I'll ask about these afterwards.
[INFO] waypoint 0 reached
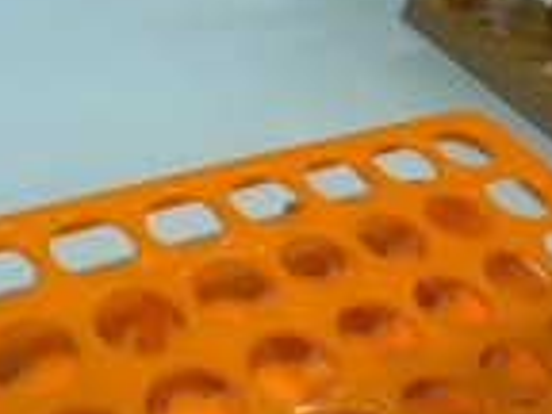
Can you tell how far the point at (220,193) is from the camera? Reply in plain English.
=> About 20.0 centimeters.
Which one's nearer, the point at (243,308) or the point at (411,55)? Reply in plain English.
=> The point at (243,308) is nearer.
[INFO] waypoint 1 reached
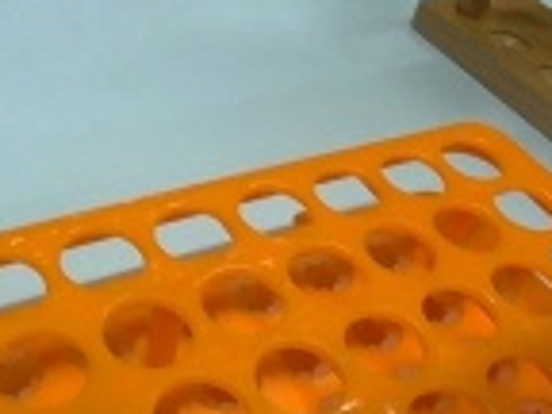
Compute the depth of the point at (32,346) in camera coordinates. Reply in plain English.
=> I'd say 16.3 centimeters.
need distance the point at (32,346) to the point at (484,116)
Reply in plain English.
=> Estimated: 24.2 centimeters.
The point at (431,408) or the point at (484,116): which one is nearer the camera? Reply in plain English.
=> The nearer one is the point at (431,408).
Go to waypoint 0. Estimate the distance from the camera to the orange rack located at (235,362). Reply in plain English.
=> Approximately 16.3 centimeters.
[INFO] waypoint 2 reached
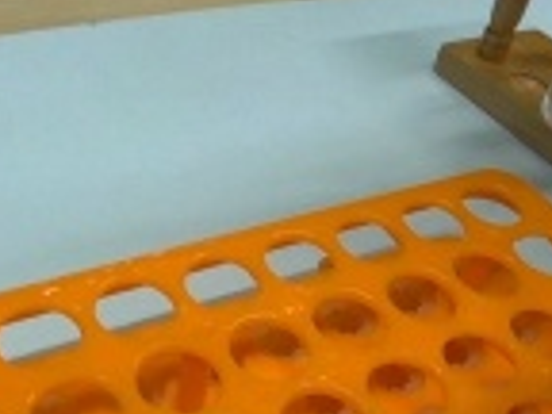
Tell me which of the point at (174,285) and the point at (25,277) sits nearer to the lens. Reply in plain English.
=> The point at (174,285) sits closer.
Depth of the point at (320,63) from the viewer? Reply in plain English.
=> The camera is 39.6 centimeters from the point at (320,63).
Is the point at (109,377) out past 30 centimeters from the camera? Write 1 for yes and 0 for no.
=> 0
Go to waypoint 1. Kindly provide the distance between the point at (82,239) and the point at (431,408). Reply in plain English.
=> Roughly 8.4 centimeters in a straight line.
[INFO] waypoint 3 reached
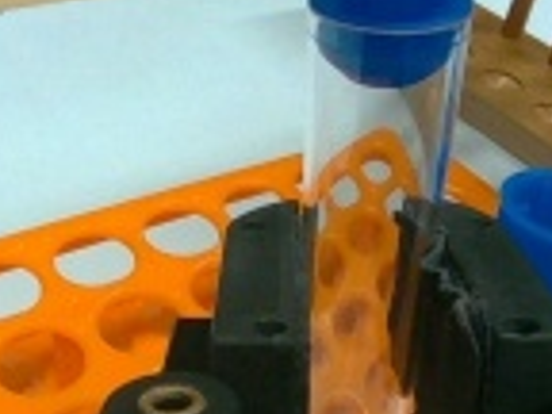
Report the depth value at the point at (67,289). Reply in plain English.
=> Around 18.0 centimeters.
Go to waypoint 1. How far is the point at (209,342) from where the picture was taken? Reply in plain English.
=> Close to 16.9 centimeters.
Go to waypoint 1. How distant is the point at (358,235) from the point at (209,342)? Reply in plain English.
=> Around 5.2 centimeters.
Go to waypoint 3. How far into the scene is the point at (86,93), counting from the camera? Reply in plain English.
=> Somewhere near 33.4 centimeters.
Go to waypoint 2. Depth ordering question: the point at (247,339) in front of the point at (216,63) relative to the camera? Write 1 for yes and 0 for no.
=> 1
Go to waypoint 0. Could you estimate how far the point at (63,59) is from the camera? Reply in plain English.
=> 31.9 centimeters, roughly.
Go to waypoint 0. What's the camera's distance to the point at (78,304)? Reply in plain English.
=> Depth: 16.7 centimeters.
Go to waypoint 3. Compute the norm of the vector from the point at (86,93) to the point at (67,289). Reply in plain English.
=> I get 16.9 centimeters.
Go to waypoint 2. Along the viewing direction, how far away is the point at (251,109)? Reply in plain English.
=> Looks like 35.7 centimeters.
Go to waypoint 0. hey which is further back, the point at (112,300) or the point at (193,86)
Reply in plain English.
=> the point at (193,86)
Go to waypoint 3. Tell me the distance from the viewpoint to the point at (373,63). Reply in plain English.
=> Its depth is about 6.6 centimeters.
